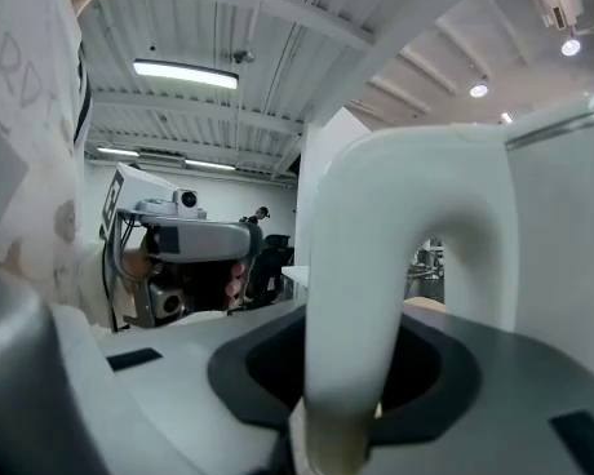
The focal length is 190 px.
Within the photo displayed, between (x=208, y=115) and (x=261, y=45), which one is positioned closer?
(x=261, y=45)

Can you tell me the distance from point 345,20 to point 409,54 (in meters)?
4.202

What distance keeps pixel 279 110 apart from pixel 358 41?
169.8 centimetres

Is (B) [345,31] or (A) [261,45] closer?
(B) [345,31]

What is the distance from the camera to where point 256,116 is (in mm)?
2669

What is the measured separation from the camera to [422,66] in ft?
10.704

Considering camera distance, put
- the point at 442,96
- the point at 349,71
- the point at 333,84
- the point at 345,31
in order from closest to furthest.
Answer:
the point at 345,31
the point at 349,71
the point at 333,84
the point at 442,96

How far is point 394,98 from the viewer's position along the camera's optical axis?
15.651 ft

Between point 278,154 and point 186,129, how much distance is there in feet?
6.550

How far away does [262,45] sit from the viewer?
1.418 meters

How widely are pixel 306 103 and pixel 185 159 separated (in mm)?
3646

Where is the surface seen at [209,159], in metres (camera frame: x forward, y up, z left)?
(4.578, 1.831, 2.225)

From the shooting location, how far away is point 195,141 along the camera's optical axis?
12.962 ft

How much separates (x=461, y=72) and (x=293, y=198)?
6167 millimetres

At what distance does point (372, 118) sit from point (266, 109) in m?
5.261

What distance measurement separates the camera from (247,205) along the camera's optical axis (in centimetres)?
526.7

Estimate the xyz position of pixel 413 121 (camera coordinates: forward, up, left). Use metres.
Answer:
(5.814, 4.471, -4.430)

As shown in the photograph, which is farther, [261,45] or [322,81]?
[322,81]

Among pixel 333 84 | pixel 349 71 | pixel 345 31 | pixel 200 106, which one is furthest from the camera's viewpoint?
pixel 200 106

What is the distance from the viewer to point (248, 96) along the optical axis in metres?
2.288

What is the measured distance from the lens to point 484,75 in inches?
100.49

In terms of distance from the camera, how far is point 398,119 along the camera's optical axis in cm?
583.5

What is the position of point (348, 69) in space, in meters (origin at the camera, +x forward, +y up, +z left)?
(1.400, 1.605, -0.411)
